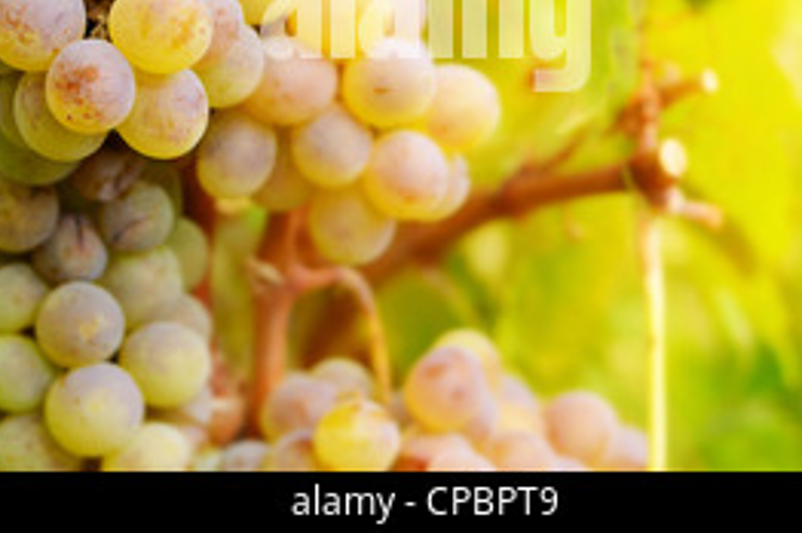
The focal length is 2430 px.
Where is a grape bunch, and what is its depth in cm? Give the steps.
Location: (436, 421)
Edge pixels: (224, 448), (644, 436)
Apparent size = √((644 - 224)² + (448 - 436)²) = 420 px
Physical size ≈ 7.7 cm
Distance = focal length × physical size / apparent size = 2430 × 7.7 / 420 = 44.5 cm
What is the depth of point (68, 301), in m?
0.415
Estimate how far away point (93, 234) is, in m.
0.418
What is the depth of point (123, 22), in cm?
38.6
